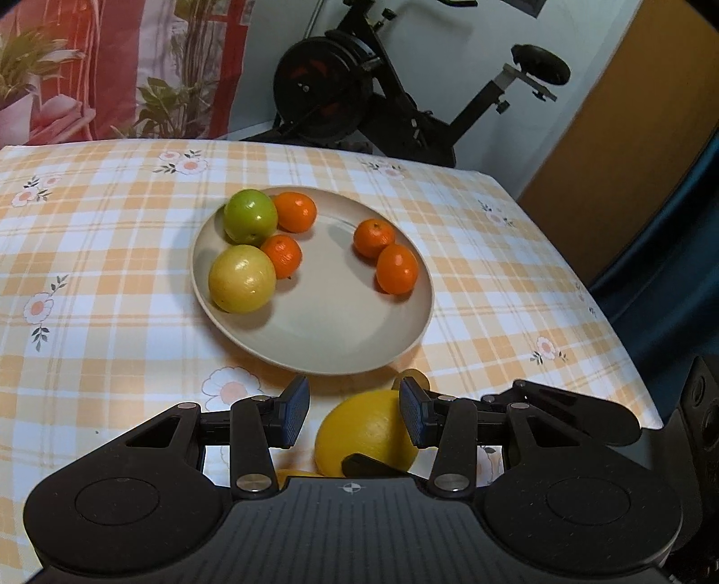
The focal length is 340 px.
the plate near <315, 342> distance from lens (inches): 9.4
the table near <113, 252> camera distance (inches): 9.0
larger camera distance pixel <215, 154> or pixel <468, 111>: pixel <468, 111>
